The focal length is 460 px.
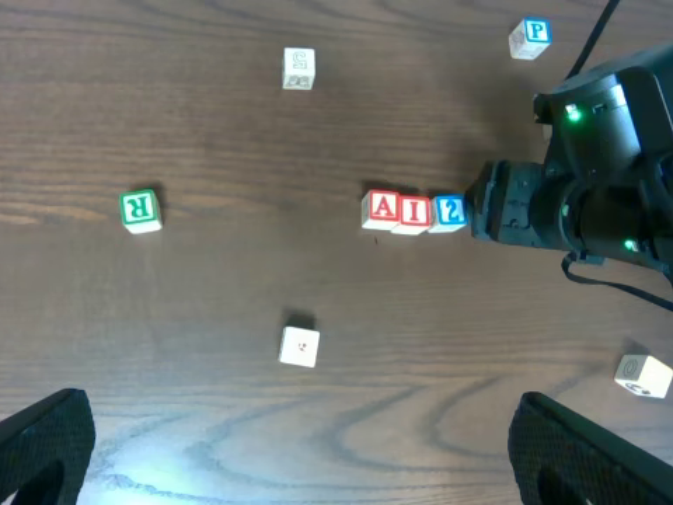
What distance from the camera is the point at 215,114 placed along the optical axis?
45.4 cm

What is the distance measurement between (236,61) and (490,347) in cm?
39.0

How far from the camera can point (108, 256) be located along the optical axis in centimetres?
40.4

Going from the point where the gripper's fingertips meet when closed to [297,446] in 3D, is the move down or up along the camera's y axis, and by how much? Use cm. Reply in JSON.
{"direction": "down", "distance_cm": 14.0}

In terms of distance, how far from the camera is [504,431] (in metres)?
0.45

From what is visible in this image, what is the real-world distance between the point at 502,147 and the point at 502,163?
15.6 centimetres

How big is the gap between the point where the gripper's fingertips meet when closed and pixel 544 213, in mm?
306

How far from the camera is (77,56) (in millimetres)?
436

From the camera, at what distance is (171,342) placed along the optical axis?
401 millimetres

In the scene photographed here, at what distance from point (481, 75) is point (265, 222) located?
0.30m

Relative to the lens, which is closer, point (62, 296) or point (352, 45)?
point (62, 296)

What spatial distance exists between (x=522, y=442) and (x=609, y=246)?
0.23 metres

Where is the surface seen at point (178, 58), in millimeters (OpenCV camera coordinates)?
(-164, -201, 458)

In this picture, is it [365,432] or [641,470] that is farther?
[365,432]

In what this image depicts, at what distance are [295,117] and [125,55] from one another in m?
0.18

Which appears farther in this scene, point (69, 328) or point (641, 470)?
point (69, 328)

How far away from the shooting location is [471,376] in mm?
453

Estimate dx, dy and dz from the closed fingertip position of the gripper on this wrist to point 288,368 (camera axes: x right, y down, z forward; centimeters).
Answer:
(-3.6, 7.3, 32.3)

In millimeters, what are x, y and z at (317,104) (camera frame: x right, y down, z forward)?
(-21, -155, 479)

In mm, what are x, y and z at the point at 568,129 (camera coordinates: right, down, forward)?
(133, -71, 273)

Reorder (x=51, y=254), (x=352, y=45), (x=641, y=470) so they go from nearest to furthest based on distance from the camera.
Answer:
(x=641, y=470) < (x=51, y=254) < (x=352, y=45)

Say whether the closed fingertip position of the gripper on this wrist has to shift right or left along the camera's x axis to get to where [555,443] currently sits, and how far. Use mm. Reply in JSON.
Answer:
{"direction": "right", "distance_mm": 47}

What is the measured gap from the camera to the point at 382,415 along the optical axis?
42.7 cm

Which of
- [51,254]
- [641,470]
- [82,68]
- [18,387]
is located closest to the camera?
[641,470]

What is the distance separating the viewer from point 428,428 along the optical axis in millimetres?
434

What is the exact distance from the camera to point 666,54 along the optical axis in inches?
9.46

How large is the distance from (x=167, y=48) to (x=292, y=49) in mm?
131
